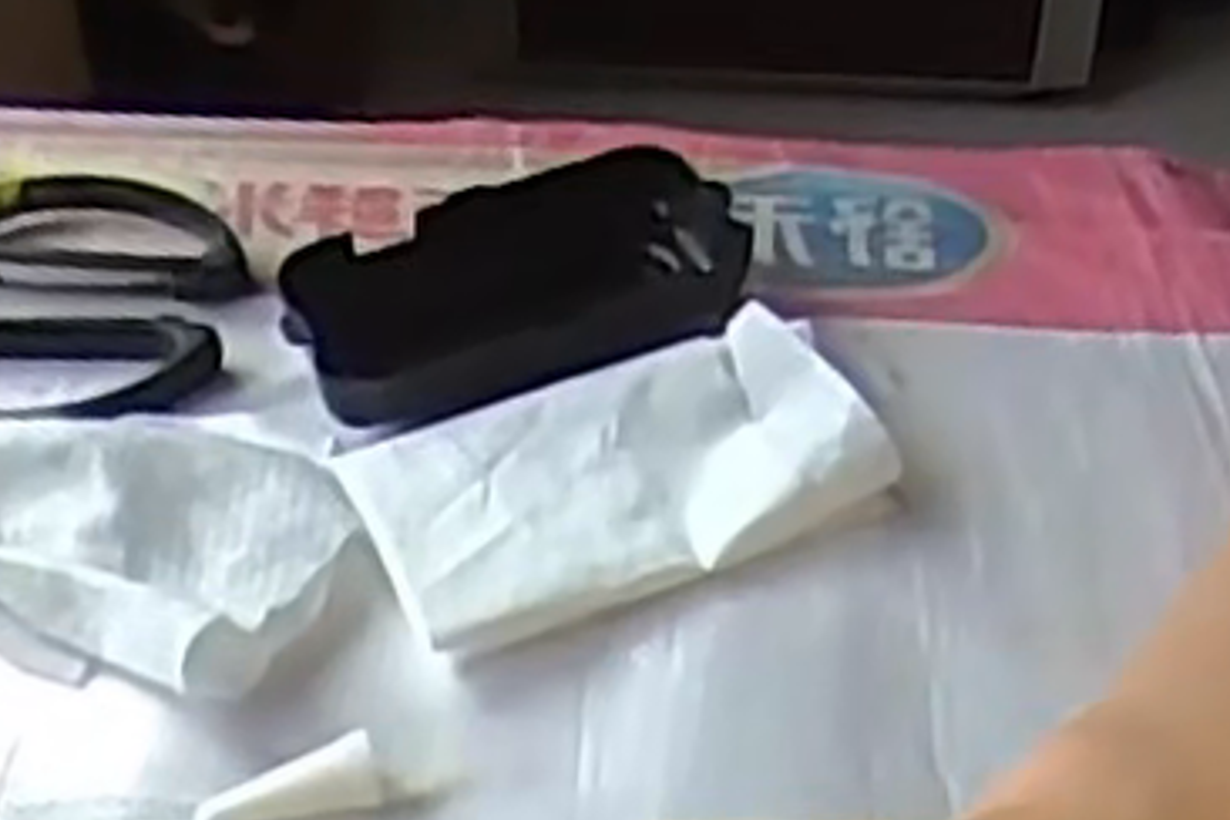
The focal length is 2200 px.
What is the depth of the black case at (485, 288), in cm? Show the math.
Opposite edges: (290, 339), (731, 204)
Physical size ≈ 11.0 cm
Size in pixels = √((731 − 290)² + (339 − 204)²) = 461 px
Distance = focal length × physical size ÷ size in pixels = 2200 × 11.0 ÷ 461 = 52.5 cm
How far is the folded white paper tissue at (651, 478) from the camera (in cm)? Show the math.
Opposite edges: (382, 564), (856, 392)
Physical size ≈ 11.3 cm
Size in pixels = √((856 − 382)² + (564 − 392)²) = 504 px
Distance = focal length × physical size ÷ size in pixels = 2200 × 11.3 ÷ 504 = 49.3 cm
